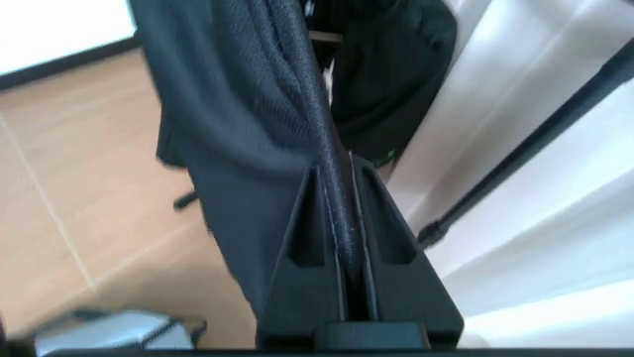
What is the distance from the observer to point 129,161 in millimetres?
1285

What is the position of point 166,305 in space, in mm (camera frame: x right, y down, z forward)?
(-490, 419, 1041)

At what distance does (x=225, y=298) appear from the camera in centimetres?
108.5

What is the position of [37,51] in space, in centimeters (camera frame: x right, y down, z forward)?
(-113.3, -51.5, 128.0)

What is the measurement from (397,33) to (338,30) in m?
0.090

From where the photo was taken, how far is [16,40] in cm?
120.5

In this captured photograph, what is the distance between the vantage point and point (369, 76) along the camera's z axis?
52.3 centimetres

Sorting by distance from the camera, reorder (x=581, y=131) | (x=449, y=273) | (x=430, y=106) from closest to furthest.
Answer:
(x=581, y=131), (x=430, y=106), (x=449, y=273)

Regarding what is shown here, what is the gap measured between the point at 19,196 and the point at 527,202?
1547mm

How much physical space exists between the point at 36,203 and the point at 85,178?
170 millimetres

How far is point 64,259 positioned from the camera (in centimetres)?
105.2

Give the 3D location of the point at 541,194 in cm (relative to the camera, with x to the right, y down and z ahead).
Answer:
(39.8, 2.9, 55.9)

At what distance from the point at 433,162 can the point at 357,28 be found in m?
0.378

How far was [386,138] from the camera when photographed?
670 mm

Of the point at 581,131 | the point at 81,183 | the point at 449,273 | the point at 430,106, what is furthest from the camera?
the point at 81,183

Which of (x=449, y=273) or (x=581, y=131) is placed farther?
(x=449, y=273)

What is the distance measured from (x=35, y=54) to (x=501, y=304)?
1.858 m

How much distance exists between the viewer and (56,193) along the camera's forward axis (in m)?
1.156

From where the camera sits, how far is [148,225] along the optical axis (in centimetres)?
116.3

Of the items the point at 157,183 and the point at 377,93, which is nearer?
the point at 377,93

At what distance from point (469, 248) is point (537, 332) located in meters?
0.237

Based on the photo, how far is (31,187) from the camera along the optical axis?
114.7 cm

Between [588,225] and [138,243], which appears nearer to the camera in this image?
[588,225]
